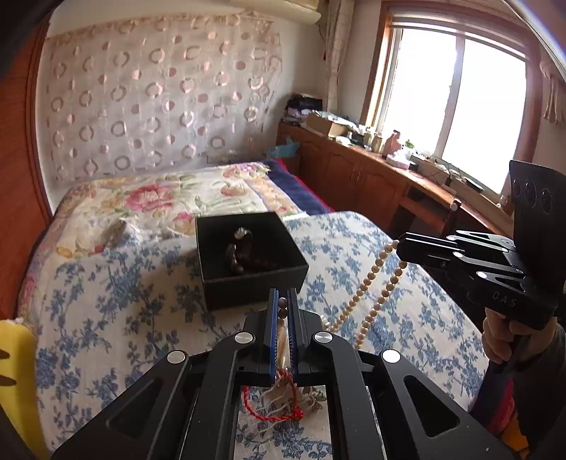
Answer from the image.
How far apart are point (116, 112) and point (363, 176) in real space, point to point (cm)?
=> about 205.7cm
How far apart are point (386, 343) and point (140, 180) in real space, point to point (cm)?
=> about 137.5cm
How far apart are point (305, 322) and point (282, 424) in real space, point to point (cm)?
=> about 15.7cm
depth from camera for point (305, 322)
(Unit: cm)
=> about 9.0cm
